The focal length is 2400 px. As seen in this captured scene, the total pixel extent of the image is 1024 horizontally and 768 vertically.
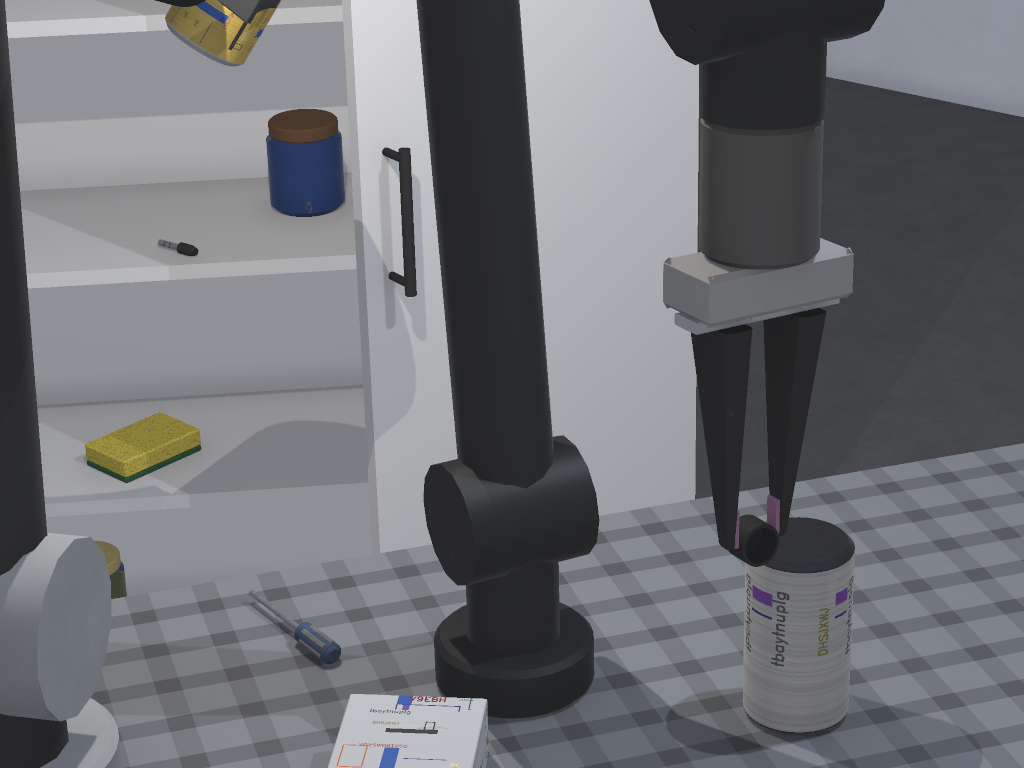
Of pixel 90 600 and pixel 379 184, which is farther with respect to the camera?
pixel 379 184

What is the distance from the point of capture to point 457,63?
1.38m

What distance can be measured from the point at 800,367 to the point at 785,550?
0.962ft

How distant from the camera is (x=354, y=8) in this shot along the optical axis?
6.880 ft

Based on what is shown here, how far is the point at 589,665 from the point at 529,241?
28.4 cm

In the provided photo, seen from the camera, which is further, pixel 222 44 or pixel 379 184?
pixel 379 184

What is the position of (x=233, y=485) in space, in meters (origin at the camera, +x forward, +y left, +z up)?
(2.547, 0.296, -0.108)

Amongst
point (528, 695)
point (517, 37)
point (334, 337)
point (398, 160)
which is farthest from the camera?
point (334, 337)

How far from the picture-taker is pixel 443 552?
1.50 metres

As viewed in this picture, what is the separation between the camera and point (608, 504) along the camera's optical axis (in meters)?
2.50

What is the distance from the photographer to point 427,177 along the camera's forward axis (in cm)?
220.8

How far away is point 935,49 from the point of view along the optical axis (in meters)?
4.50

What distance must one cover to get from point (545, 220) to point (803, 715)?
0.93 meters

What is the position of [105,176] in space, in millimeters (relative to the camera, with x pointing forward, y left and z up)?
(2635, 447, 228)

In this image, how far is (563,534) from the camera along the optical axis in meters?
1.48

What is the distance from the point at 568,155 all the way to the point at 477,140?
91.8 cm

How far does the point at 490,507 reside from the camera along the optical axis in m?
1.45
